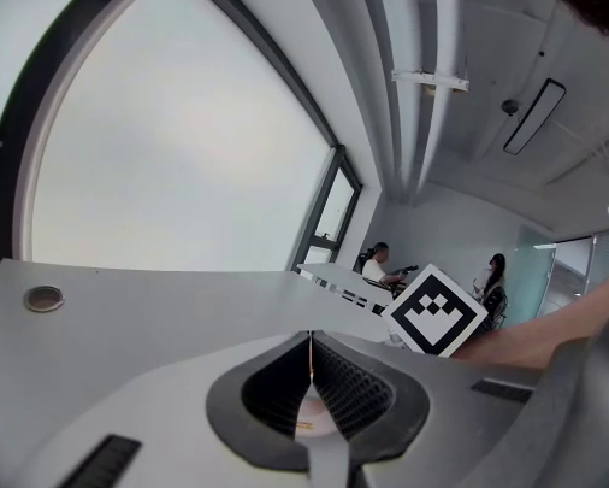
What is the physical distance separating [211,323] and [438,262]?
10.504 ft

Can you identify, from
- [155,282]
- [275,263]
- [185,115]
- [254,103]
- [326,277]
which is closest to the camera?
[155,282]

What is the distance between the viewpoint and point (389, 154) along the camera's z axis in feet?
5.393

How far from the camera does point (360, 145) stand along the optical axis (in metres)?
1.317

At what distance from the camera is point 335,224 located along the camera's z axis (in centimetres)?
208.8

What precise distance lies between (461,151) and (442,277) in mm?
3836

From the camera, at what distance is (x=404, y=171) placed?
1.793 m

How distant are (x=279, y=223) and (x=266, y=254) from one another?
0.242 meters

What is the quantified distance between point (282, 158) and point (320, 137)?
45.6 cm

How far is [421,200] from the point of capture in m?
2.679

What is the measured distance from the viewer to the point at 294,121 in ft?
3.299

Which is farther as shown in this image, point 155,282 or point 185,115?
point 185,115

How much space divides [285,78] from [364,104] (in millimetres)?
500

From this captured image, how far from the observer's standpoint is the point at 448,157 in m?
2.485

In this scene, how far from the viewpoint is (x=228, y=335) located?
10.75 inches

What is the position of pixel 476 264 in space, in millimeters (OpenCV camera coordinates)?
(2720, 337, 2221)

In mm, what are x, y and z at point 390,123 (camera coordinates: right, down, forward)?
(673, -952, 1190)

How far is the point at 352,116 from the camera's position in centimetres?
100.5

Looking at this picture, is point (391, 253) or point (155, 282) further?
point (391, 253)

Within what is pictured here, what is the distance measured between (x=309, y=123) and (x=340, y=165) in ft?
1.605

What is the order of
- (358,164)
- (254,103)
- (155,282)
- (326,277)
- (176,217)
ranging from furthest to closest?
1. (358,164)
2. (326,277)
3. (254,103)
4. (176,217)
5. (155,282)

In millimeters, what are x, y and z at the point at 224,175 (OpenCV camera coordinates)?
(-380, -324, 794)

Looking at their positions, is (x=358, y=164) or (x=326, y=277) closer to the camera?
(x=326, y=277)
